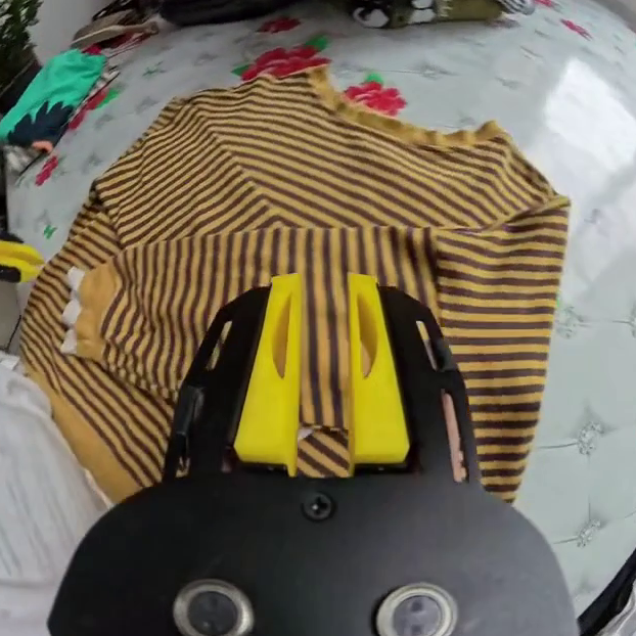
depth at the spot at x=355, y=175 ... 269 millimeters
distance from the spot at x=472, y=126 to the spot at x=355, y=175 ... 171 millimeters
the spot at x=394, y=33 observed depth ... 318 millimeters
